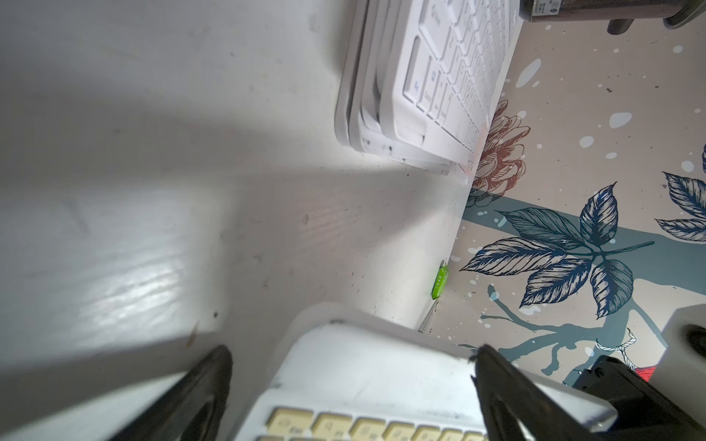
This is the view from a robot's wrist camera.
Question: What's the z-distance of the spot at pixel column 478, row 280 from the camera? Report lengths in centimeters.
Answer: Roughly 70.7 centimeters

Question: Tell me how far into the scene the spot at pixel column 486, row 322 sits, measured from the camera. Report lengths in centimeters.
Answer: Roughly 70.8 centimeters

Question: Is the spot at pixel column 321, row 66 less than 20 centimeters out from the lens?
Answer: Yes

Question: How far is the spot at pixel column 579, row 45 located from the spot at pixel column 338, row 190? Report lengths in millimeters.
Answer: Roughly 741 millimeters

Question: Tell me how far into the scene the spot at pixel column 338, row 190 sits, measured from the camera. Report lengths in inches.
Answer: Roughly 4.9 inches

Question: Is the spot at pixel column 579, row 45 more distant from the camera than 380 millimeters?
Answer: Yes

